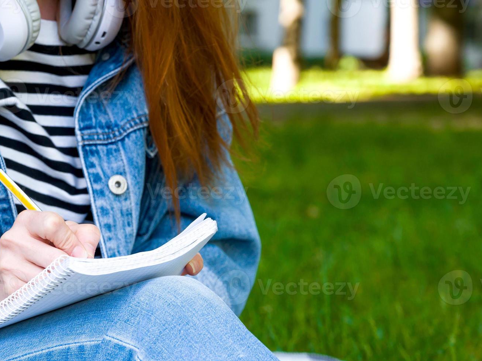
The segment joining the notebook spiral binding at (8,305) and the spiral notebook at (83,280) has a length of seven centimetres.
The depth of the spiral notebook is ninety-four centimetres.
